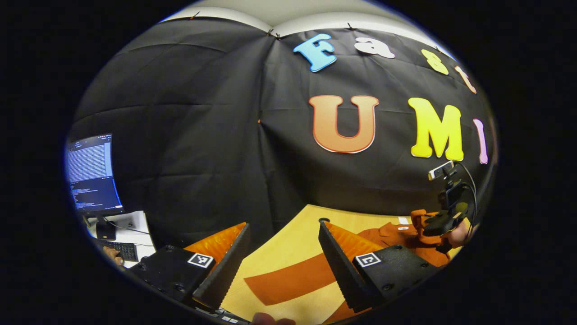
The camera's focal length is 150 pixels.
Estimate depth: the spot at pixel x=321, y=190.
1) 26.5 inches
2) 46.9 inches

1

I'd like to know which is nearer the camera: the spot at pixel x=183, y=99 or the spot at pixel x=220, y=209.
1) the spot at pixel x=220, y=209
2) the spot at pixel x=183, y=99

2

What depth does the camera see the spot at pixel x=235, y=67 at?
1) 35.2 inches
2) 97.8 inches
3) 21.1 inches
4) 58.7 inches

3

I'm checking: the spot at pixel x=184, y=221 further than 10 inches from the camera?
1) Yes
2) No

1

